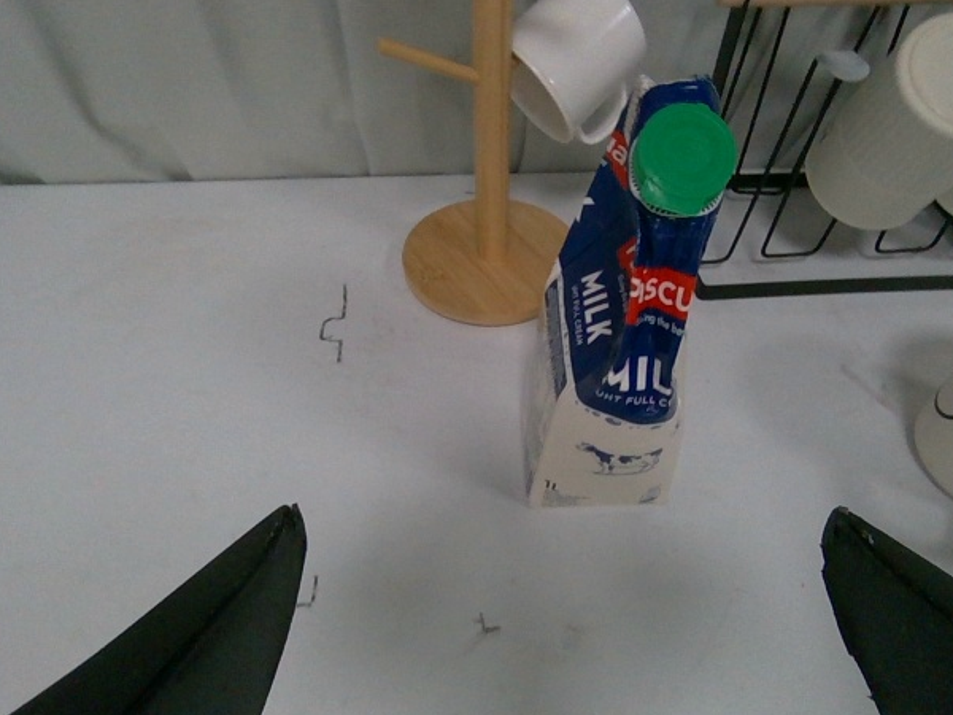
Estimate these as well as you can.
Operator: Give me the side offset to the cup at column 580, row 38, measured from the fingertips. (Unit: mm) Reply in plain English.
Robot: With respect to the gripper tips, the lateral displacement of the cup at column 580, row 38 is 38 mm to the right.
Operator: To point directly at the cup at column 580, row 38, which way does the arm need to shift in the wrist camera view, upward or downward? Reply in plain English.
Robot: To line up on the cup at column 580, row 38, the camera view shows the gripper should go up.
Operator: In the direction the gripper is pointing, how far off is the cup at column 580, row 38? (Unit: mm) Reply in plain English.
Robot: Along where the gripper points, the separation between its tips and the cup at column 580, row 38 is 304 mm.
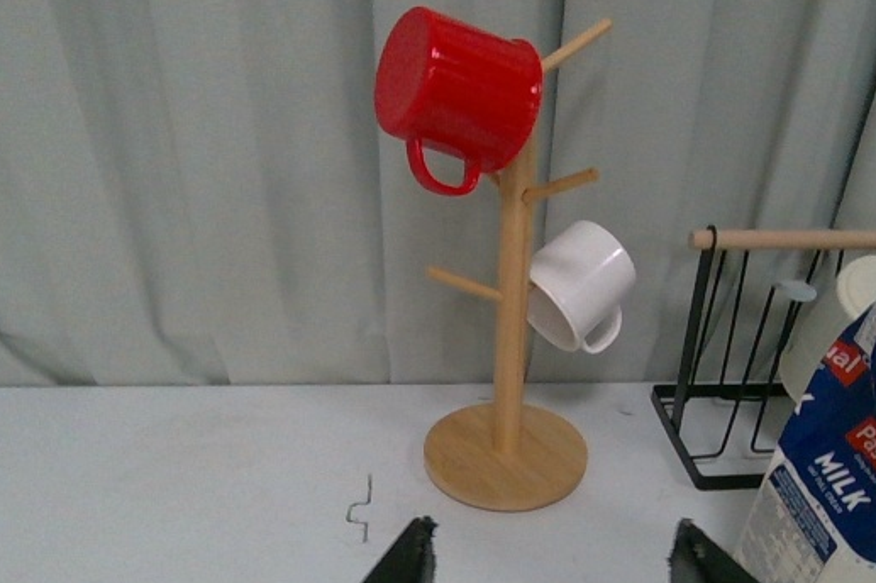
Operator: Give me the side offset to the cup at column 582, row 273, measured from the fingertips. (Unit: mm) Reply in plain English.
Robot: With respect to the gripper tips, the lateral displacement of the cup at column 582, row 273 is 61 mm to the right.
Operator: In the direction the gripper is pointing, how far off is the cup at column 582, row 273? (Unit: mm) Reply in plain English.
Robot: Along where the gripper points, the separation between its tips and the cup at column 582, row 273 is 349 mm.
